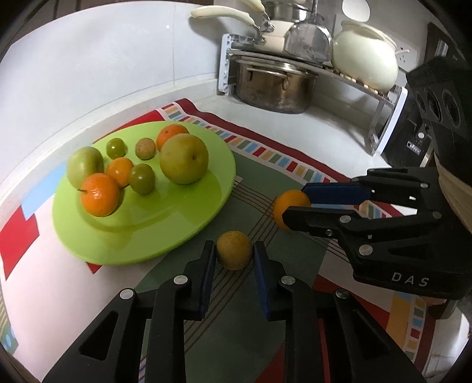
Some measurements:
range the green apple @ column 184, row 153 to the green plate @ column 150, row 225 = 6.9 cm
the green apple @ column 184, row 153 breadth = 4.8 cm
